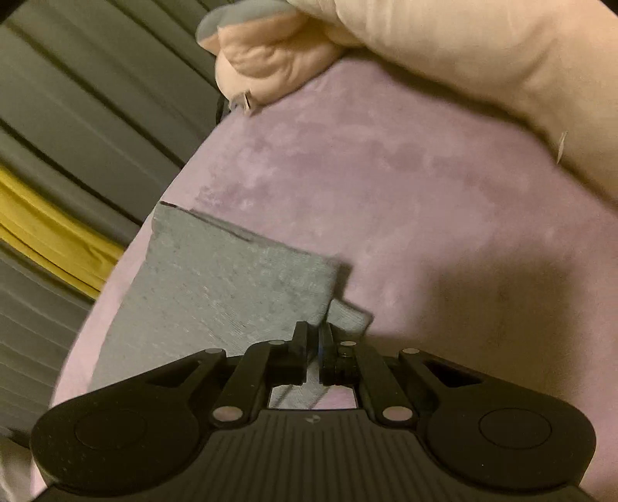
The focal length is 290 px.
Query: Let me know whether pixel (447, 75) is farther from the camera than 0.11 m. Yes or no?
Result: yes
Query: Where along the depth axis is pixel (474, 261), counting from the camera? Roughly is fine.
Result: 0.14 m
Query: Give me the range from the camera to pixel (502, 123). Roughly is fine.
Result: 0.16 m
